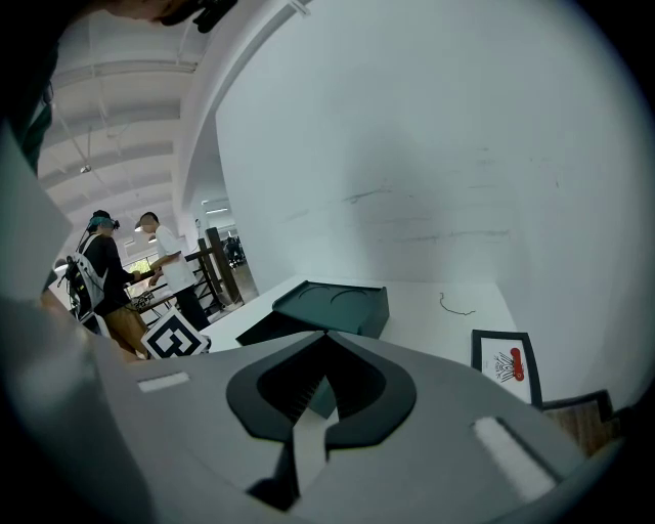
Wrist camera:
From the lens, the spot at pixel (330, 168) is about 47.5 cm away.
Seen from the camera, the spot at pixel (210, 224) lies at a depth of 355.7 cm.
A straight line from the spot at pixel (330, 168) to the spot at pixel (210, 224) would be 448.8 cm long.
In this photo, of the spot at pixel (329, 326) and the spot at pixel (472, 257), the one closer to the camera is the spot at pixel (329, 326).
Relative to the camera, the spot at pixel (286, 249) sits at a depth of 76.1 cm.
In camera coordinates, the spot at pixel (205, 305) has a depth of 204.3 cm.
